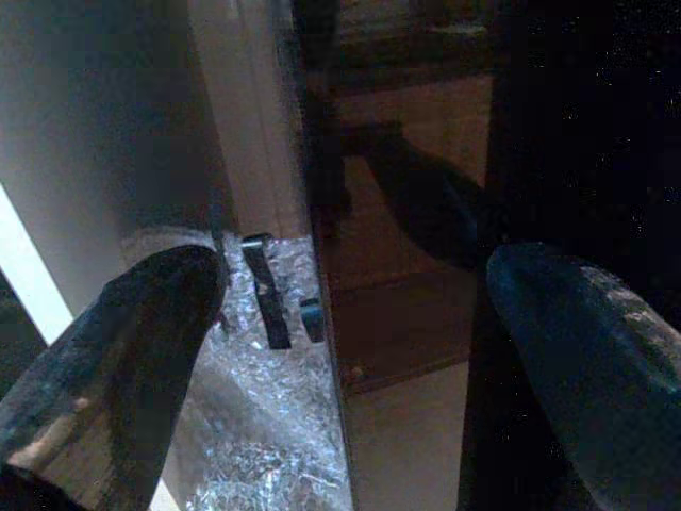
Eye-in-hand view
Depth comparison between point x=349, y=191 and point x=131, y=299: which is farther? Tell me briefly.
That would be point x=349, y=191.
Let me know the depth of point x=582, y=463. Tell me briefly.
It's about 7cm away.
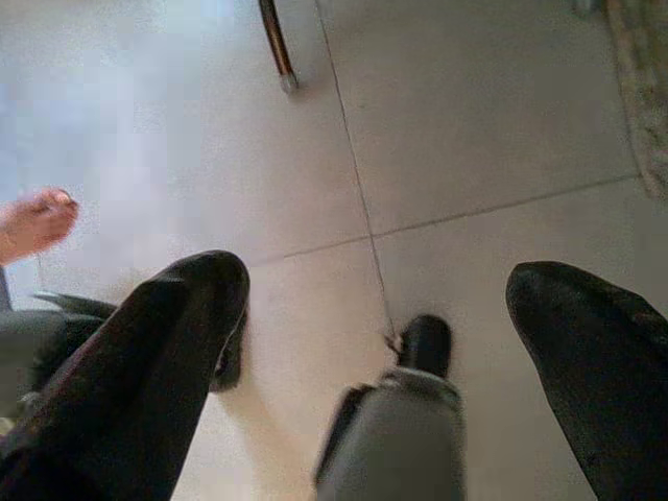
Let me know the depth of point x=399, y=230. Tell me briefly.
It's about 60cm away.
